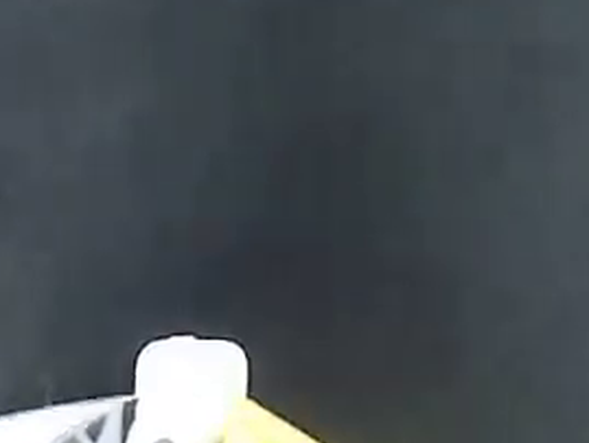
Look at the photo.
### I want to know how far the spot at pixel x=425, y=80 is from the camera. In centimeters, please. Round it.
25 centimeters

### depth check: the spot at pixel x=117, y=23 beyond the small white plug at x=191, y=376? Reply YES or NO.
YES

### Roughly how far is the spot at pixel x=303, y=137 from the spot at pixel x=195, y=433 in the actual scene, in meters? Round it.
0.11 meters

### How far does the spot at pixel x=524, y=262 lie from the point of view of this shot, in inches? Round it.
10 inches

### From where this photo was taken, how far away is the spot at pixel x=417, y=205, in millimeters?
238 millimeters

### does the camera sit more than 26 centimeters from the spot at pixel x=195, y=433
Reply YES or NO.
NO

